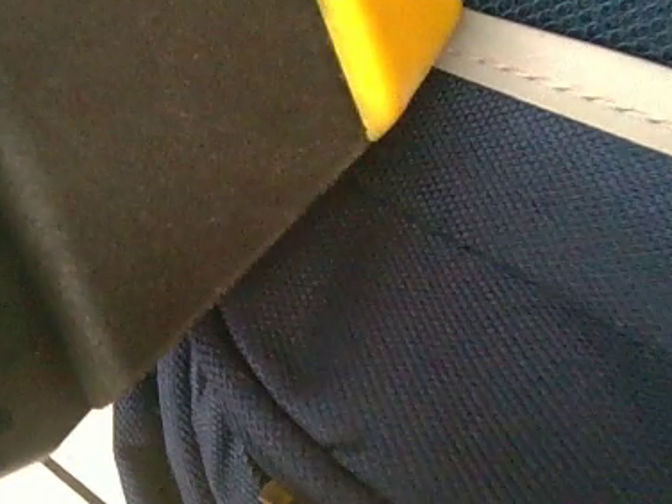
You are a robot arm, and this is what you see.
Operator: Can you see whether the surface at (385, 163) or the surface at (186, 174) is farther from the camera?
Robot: the surface at (385, 163)
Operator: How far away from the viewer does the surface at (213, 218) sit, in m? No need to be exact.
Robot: about 0.06 m
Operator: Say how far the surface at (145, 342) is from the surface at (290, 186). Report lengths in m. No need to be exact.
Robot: about 0.02 m
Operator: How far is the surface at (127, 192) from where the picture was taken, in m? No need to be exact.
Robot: about 0.06 m
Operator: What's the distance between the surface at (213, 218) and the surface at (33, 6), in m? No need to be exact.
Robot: about 0.02 m
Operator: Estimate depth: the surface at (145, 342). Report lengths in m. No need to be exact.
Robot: about 0.06 m
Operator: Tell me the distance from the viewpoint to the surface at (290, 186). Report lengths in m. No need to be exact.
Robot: about 0.07 m
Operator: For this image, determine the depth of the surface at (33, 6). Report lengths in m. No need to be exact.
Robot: about 0.06 m
